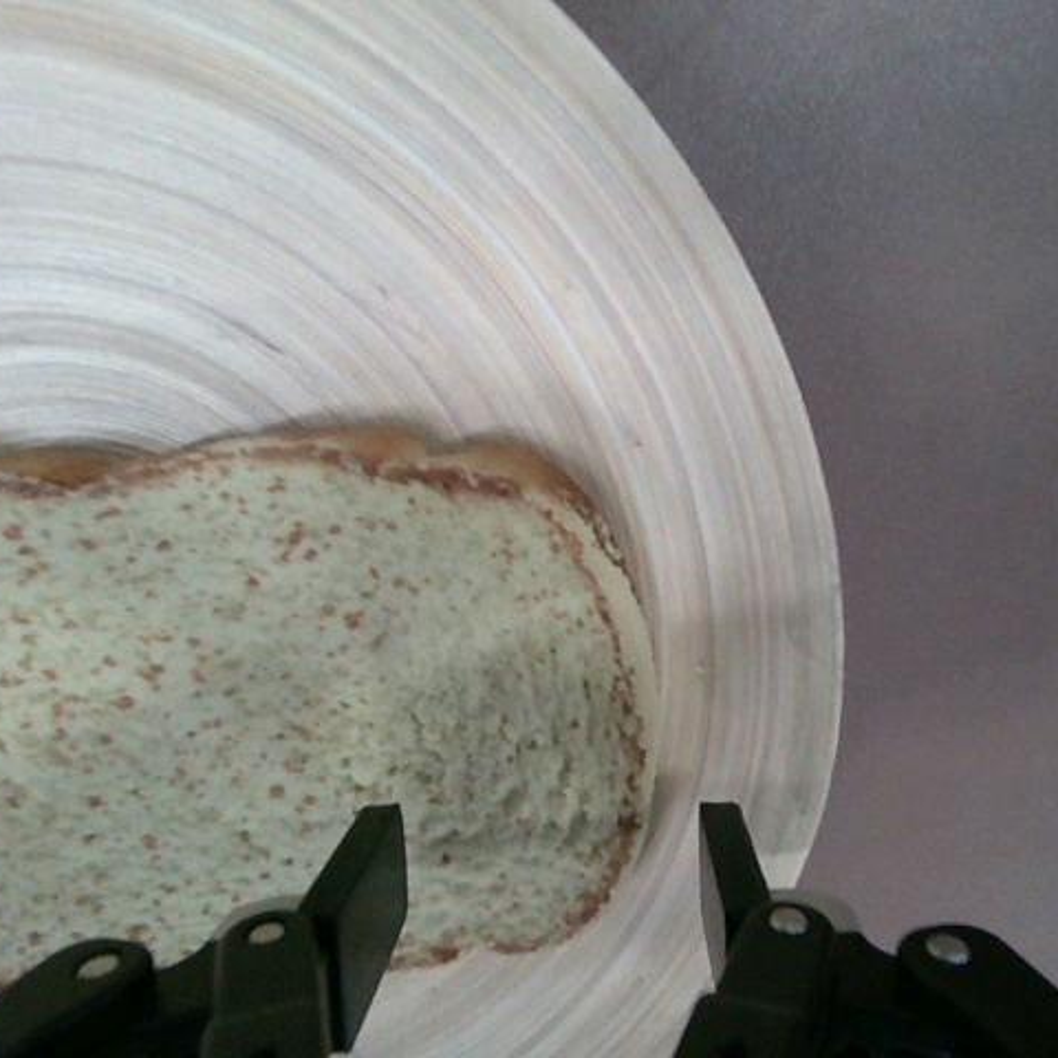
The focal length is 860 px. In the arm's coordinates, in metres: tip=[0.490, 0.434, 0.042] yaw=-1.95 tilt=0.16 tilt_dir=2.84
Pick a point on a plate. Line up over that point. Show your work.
Plate: pixel (188, 221)
Where the gripper would land: (551, 826)
Gap right in the image ~ -0.061 m
Gap up in the image ~ 0.115 m
Image right, in the arm's axes = (cos(yaw), sin(yaw)) = (cos(-1.95), sin(-1.95)) = (-0.370, -0.929)
Image up, in the arm's axes = (-sin(yaw), cos(yaw)) = (0.929, -0.370)
Move = gap right * image right + gap up * image up = -0.061 * (-0.370, -0.929) + 0.115 * (0.929, -0.370) = (0.129, 0.014) m
New position = tip + move = (0.490, 0.434) + (0.129, 0.014) = (0.619, 0.448) m
Distance to move = sqrt(0.129**2 + 0.014**2) = 0.130 m
Lined up to begin with (within 0.02 m)? 0.130 >= 0.02, so no
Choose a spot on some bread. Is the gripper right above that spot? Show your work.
Bread: pixel (188, 655)
Where the gripper would land: (551, 826)
Gap right in the image ~ -0.068 m
Gap up in the image ~ 0.036 m
Image right, in the arm's axes = (cos(yaw), sin(yaw)) = (cos(-1.95), sin(-1.95)) = (-0.370, -0.929)
Image up, in the arm's axes = (-sin(yaw), cos(yaw)) = (0.929, -0.370)
Move = gap right * image right + gap up * image up = -0.068 * (-0.370, -0.929) + 0.036 * (0.929, -0.370) = (0.059, 0.050) m
New position = tip + move = (0.490, 0.434) + (0.059, 0.050) = (0.549, 0.484) m
Distance to move = sqrt(0.059**2 + 0.050**2) = 0.077 m
Lined up (within 0.02 m)? 0.077 >= 0.02, so no
